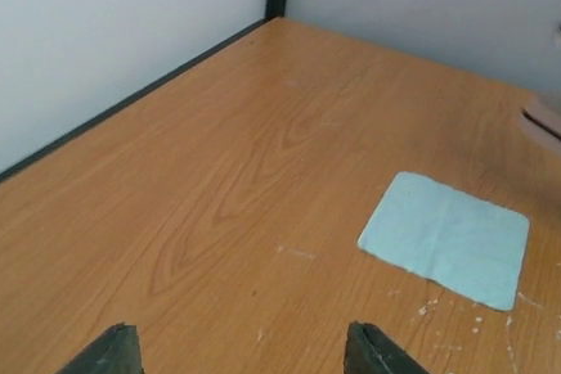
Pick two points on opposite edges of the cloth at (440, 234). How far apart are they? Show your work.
Physical size: about 13.5 cm
Endpoints: (376, 209), (521, 267)
Size in pixels = sqrt((521 - 376)^2 + (267 - 209)^2) = 156 px
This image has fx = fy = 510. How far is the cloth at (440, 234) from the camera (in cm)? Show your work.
Distance = focal length * physical size / size in pixels = 510 * 13.5 / 156 = 44.1 cm
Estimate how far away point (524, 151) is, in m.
0.595
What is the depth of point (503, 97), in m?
0.702
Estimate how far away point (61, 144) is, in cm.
55.2
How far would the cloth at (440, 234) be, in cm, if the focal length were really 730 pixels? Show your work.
Distance = focal length * physical size / size in pixels = 730 * 13.5 / 156 = 63.2 cm
